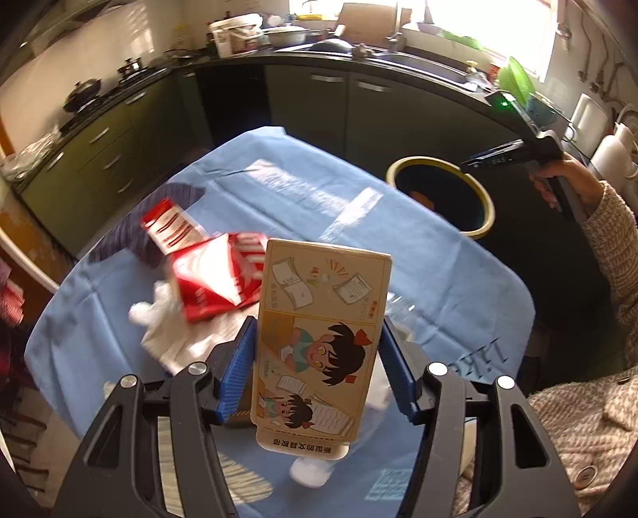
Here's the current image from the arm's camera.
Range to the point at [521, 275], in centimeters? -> I'd estimate 75.0 centimetres.
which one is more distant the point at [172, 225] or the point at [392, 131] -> I'd go with the point at [392, 131].
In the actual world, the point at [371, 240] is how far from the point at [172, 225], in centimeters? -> Just about 25.4 centimetres.
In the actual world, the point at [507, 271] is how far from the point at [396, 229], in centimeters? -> It's about 17.9 centimetres.
